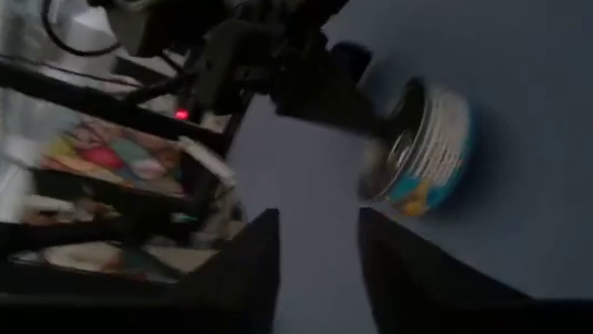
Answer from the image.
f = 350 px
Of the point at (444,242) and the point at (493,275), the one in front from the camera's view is the point at (493,275).
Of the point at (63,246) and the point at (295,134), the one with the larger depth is the point at (63,246).
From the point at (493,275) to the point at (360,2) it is 33.7 centimeters.
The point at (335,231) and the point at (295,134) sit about 17.6 centimeters from each other.
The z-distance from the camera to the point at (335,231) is 33.9 centimeters.
